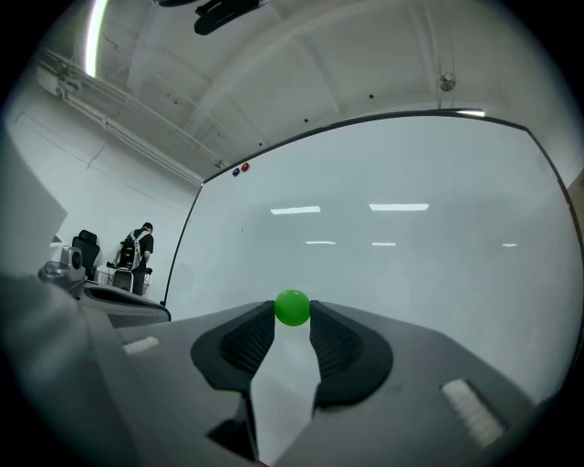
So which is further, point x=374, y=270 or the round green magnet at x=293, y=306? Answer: The farther one is point x=374, y=270.
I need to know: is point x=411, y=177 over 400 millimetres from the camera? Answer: No.
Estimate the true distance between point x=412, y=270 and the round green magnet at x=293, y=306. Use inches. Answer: My estimate is 5.3 inches.
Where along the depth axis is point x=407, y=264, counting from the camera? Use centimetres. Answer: Close to 12.8 centimetres.
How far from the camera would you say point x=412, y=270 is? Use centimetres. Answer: The depth is 12.2 centimetres.
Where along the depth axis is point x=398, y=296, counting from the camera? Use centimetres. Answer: Close to 12.1 centimetres.
